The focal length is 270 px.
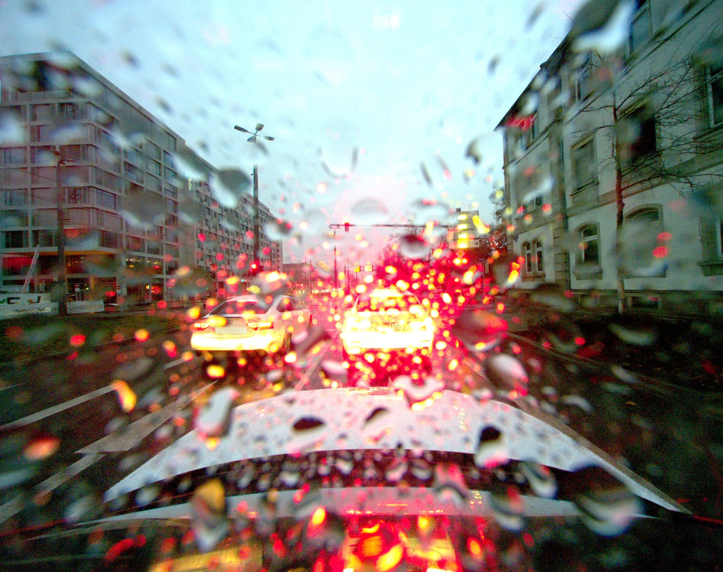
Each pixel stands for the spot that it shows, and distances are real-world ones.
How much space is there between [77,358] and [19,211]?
57.5 m

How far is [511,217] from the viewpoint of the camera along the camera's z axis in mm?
15205

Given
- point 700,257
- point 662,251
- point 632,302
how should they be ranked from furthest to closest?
1. point 632,302
2. point 662,251
3. point 700,257

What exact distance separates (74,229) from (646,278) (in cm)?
6142

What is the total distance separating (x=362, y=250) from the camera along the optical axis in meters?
69.2

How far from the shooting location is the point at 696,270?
7.99 metres

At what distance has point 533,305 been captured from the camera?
15716mm

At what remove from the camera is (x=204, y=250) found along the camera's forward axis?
207 ft

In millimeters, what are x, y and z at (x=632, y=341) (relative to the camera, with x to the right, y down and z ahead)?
(5284, 1128, 5379)

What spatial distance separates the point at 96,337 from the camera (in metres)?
8.89

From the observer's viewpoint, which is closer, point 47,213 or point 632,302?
point 632,302

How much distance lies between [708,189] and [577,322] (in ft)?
19.7

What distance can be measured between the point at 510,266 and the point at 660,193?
9.41 m

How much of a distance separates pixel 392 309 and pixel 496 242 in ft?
43.0

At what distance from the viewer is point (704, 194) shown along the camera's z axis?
7715mm

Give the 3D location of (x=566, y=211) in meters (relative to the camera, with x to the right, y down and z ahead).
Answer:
(9.66, -3.46, 13.08)

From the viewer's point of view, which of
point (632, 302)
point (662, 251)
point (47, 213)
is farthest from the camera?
point (47, 213)

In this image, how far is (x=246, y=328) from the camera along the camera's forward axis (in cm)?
522

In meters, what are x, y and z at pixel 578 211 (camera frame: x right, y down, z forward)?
(9.69, -3.30, 12.39)

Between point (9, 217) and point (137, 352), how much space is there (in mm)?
59535

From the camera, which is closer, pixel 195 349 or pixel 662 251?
pixel 195 349

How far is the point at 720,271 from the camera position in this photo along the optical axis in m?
7.44

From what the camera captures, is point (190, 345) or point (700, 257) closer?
point (190, 345)
